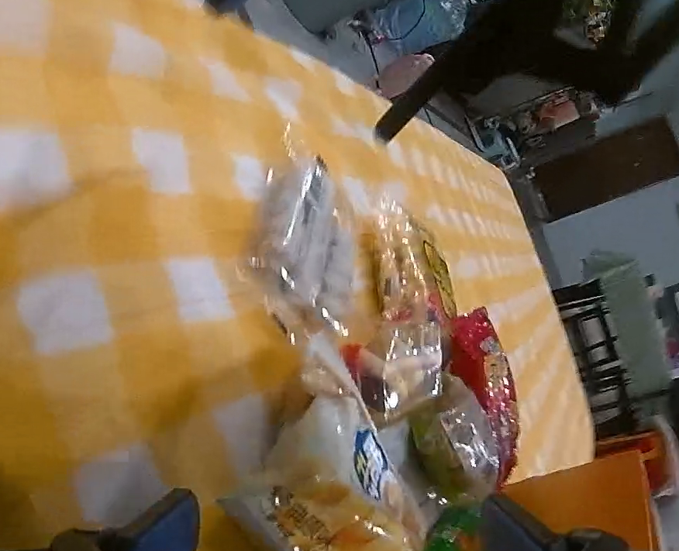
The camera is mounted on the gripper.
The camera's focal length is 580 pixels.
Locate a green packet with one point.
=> (449, 540)
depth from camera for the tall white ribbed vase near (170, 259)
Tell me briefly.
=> The camera can't see the tall white ribbed vase from here.
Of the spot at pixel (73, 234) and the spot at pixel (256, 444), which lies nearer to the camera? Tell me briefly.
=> Looks like the spot at pixel (73, 234).
